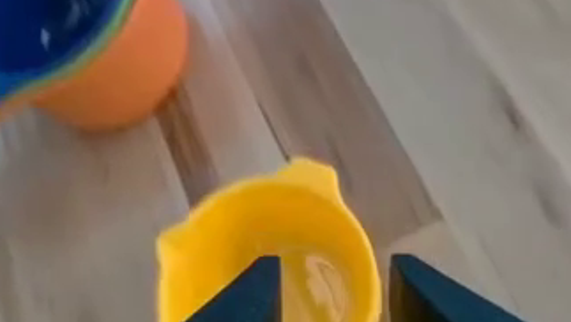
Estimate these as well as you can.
Query: What depth does the camera see the spot at pixel (69, 191) at?
(A) 6.5 in
(B) 10.2 in
Result: (B) 10.2 in
Query: How far off is the spot at pixel (428, 73) from whoever took this picture?
(A) 9.0 in
(B) 16.3 in
Result: (A) 9.0 in
Query: How far back from the lens is the spot at pixel (552, 92)?
(A) 8.3 in
(B) 5.9 in
(C) 4.2 in
Result: (A) 8.3 in
Query: Which one is closer to the lens, the spot at pixel (478, 241) or the spot at pixel (230, 62), in this image?
(A) the spot at pixel (230, 62)
(B) the spot at pixel (478, 241)
Result: (B) the spot at pixel (478, 241)
Query: What is the distance between the camera and the spot at pixel (52, 105)?
(A) 8.8 in
(B) 17.8 in
(C) 72.1 in
(D) 35.8 in
Result: (A) 8.8 in
Query: Depth estimate for the spot at pixel (149, 61), please.
(A) 15.6 in
(B) 9.1 in
(C) 26.5 in
Result: (B) 9.1 in
Query: Straight-line distance, the spot at pixel (552, 92) to the spot at pixel (230, 62)?
(A) 5.2 in
(B) 23.9 in
(C) 8.7 in
(D) 14.4 in
Result: (A) 5.2 in
